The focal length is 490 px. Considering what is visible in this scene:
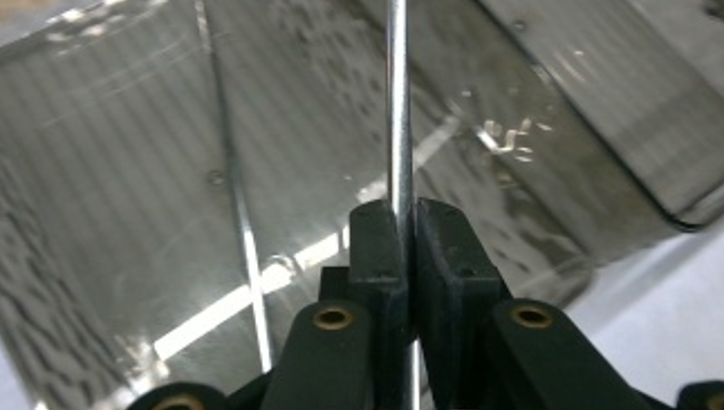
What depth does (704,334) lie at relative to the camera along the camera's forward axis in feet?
0.740

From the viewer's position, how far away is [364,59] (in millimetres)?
207

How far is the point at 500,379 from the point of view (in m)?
0.066

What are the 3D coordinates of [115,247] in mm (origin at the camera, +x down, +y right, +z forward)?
(19, -110, 216)

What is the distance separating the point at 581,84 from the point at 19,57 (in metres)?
0.299

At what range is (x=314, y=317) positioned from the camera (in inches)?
2.73

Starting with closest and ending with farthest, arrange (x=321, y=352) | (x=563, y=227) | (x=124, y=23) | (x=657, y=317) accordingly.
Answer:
(x=321, y=352) < (x=563, y=227) < (x=657, y=317) < (x=124, y=23)

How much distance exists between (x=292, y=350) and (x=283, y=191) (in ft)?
0.569

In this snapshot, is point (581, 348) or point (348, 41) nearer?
point (581, 348)

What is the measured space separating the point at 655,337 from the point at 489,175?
0.379ft

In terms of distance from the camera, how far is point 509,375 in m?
0.062

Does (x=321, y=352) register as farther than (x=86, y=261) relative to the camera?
No

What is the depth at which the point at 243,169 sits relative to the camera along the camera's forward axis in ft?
0.769

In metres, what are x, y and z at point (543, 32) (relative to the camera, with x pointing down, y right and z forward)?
(-0.100, 0.105, 0.281)

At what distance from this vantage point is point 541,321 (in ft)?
0.233

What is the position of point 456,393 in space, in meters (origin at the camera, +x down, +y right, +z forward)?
(0.028, 0.014, 0.073)

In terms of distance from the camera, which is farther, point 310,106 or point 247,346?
point 310,106

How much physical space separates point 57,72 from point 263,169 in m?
0.119

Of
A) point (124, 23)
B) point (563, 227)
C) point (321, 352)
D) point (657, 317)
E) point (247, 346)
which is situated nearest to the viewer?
point (321, 352)

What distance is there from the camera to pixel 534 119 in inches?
7.57

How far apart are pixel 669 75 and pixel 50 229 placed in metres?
0.333

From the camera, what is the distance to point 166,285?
212 millimetres

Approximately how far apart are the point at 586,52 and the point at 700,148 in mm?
81
